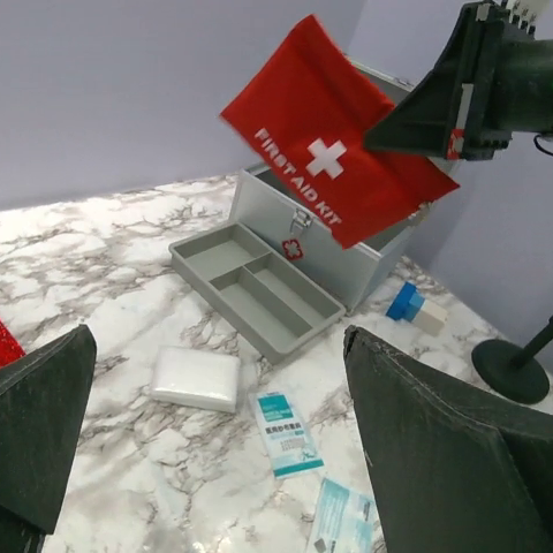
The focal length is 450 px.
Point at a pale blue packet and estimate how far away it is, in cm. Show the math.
Position in the image: (289, 442)
Edge pixels: (274, 392), (300, 473)
Span in the image = √((300 - 274)² + (473 - 392)²) = 85 px
True span ≈ 9.7 cm
Distance = focal length × true span / span in the image = 450 × 9.7 / 85 = 51.4 cm
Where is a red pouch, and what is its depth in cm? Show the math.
Position in the image: (304, 114)
Edge pixels: (266, 64), (405, 217)
Span in the image = √((405 - 266)² + (217 - 64)²) = 207 px
True span ≈ 17.8 cm
Distance = focal length × true span / span in the image = 450 × 17.8 / 207 = 38.7 cm
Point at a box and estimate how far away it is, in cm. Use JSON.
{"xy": [266, 206], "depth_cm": 68.5}
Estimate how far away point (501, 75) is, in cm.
28.9
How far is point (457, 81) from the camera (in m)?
0.304
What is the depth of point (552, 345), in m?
0.724
